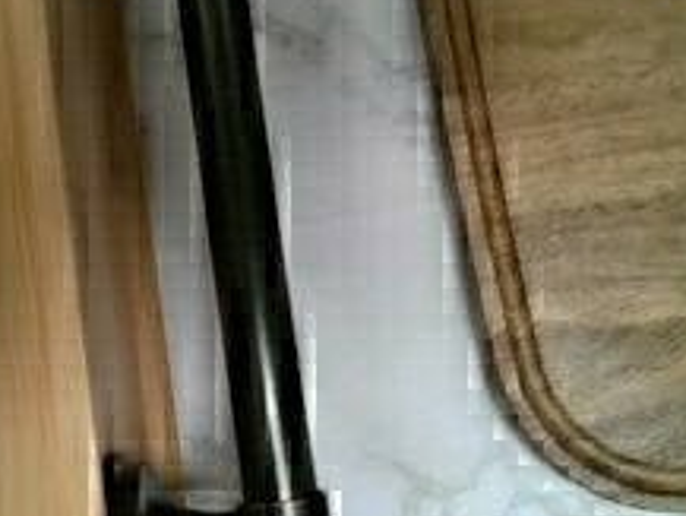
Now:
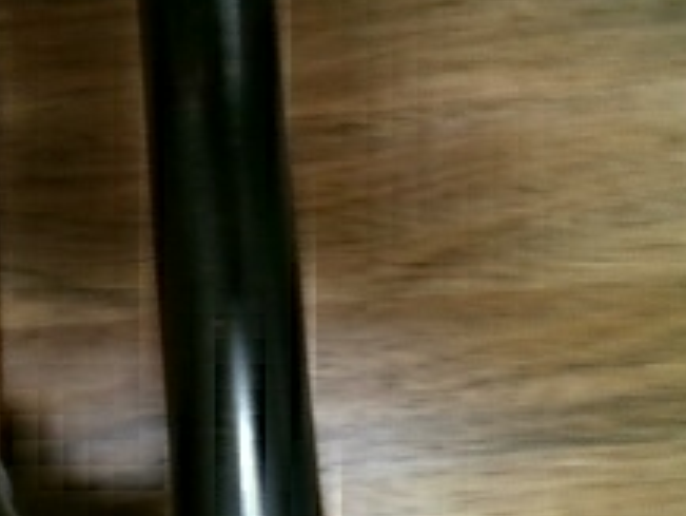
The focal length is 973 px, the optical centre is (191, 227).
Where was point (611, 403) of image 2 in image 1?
out of view
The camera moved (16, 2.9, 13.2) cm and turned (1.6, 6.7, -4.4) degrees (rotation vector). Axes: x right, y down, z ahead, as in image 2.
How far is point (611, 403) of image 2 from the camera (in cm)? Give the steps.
In image 1: out of view, so can't triangulate
Depth ≈ 20.5 cm
